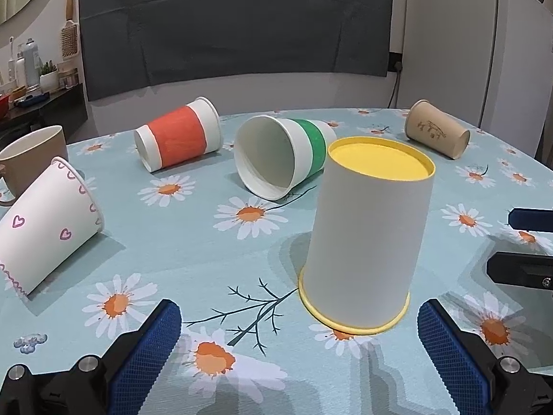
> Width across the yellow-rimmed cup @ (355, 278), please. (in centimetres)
5.5 centimeters
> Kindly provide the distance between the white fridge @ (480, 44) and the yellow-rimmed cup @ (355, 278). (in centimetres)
98.3 centimeters
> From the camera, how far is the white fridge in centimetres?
68.9 centimeters
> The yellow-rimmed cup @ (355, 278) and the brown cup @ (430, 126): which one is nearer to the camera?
the yellow-rimmed cup
